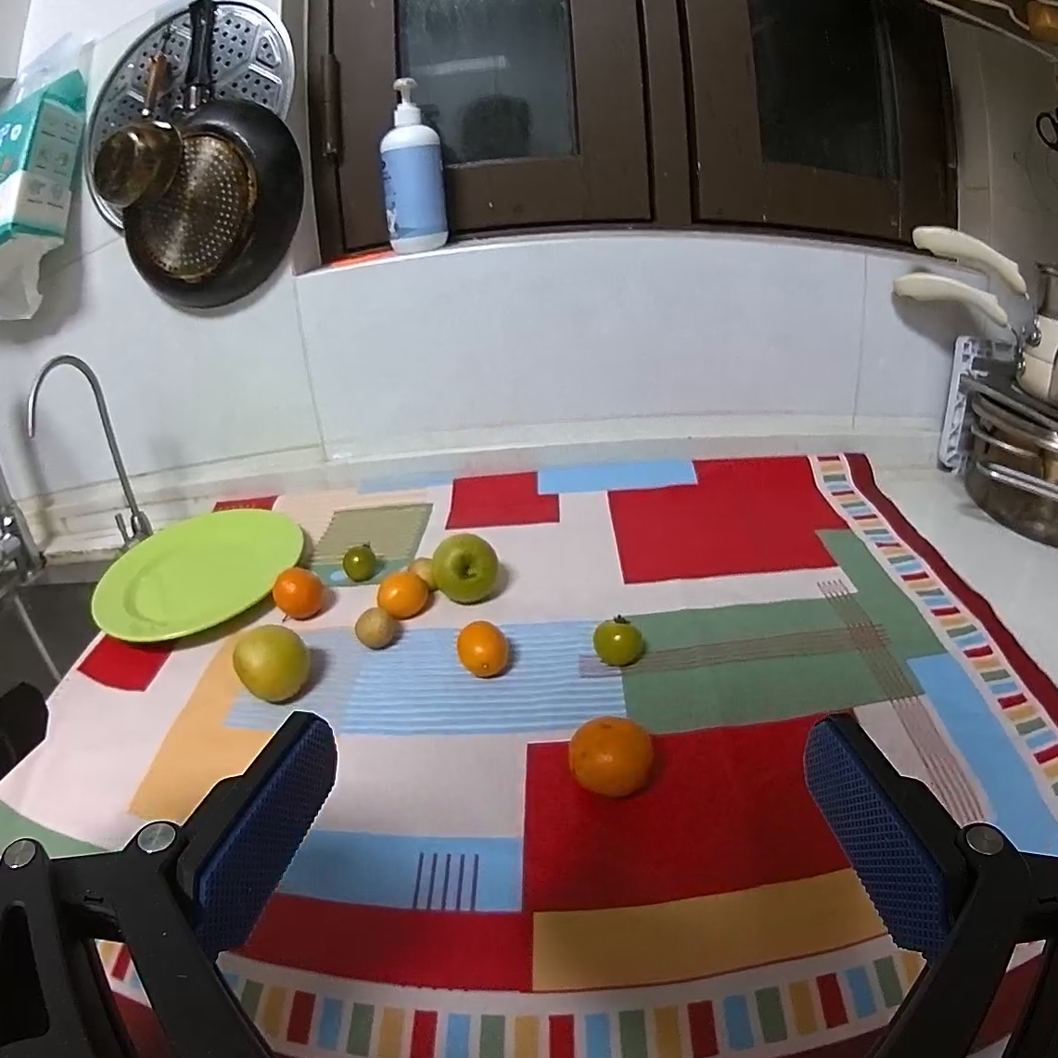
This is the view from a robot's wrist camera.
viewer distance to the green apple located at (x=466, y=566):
0.393 m
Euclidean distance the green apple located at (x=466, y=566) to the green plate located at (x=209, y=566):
0.275 m
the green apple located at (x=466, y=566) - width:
0.046 m
